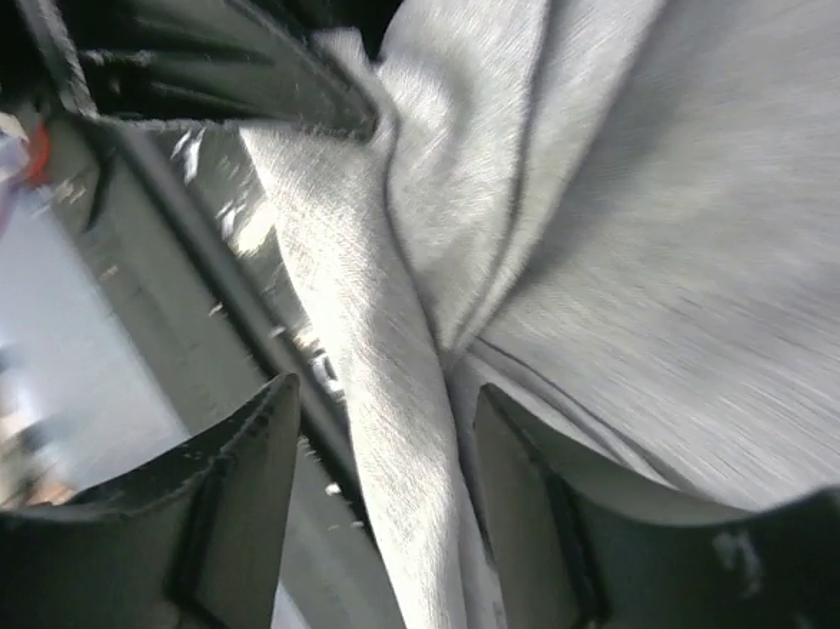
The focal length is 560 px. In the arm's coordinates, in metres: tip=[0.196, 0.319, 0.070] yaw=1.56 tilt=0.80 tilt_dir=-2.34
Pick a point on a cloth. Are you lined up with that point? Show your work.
Cloth: at (584, 219)
Spot straight below the gripper: (480, 329)
Error right in the image ≈ 0.031 m
Error up in the image ≈ 0.041 m
Image right, in the arm's axes = (cos(yaw), sin(yaw)) = (cos(1.56), sin(1.56)) = (0.011, 1.000)
Image up, in the arm's axes = (-sin(yaw), cos(yaw)) = (-1.000, 0.011)
Move = error right × image right + error up × image up = 0.031 × (0.011, 1.000) + 0.041 × (-1.000, 0.011) = (-0.041, 0.031) m
Goal = tip + move = (0.196, 0.319) + (-0.041, 0.031) = (0.155, 0.350) m
Distance to move = √((-0.041)² + 0.031²) = 0.051 m
Lined up (within 0.02 m)? 0.051 ≥ 0.02, so no
